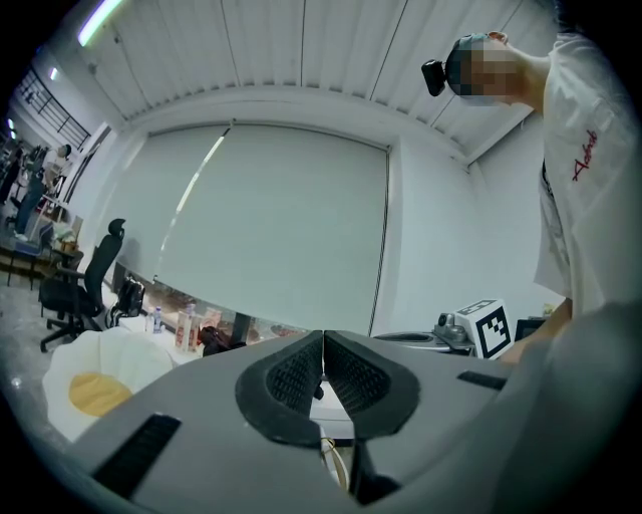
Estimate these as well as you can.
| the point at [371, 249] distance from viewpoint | 109.0 centimetres. |
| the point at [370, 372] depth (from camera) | 6.5 centimetres. |
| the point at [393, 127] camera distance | 113.3 centimetres. |
